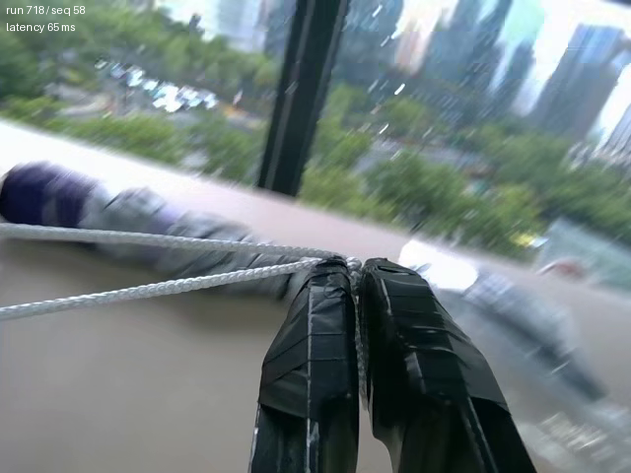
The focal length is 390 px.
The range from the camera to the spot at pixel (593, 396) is 27.5 centimeters.
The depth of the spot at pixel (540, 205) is 97.3 centimeters.
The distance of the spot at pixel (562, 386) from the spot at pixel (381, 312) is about 28.1 centimeters.
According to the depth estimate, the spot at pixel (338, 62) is 85.3 centimeters from the camera.
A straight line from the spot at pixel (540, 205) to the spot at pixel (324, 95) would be 62.0 centimeters long.
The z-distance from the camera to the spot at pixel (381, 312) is 7.1 centimeters.
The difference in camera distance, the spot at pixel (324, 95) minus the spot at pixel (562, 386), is 48.0 centimeters.
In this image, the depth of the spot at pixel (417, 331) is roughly 6.4 centimeters.
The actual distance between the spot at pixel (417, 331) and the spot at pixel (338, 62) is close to 88.3 centimeters.
